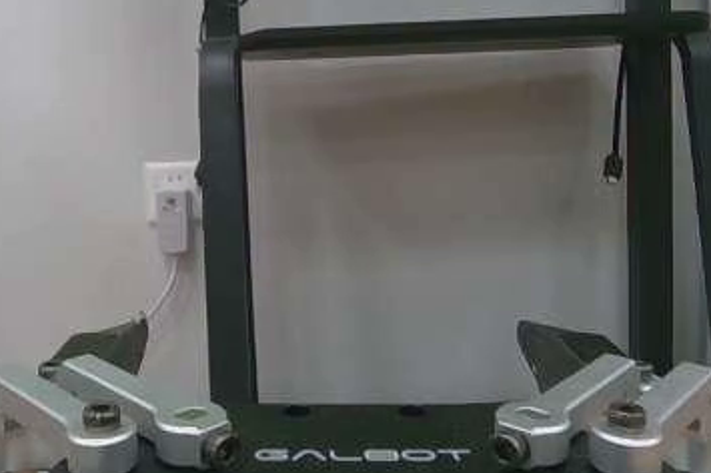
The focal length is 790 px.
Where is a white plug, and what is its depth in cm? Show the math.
Position in the image: (171, 201)
Opposite edges: (172, 191), (172, 253)
Size in the image = 253 - 191 = 62 px
Physical size: about 8.4 cm
Distance = focal length * physical size / size in the image = 790 * 8.4 / 62 = 107.0 cm
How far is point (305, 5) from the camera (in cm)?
106.8
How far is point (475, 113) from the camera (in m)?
1.075
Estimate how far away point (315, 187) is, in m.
1.088
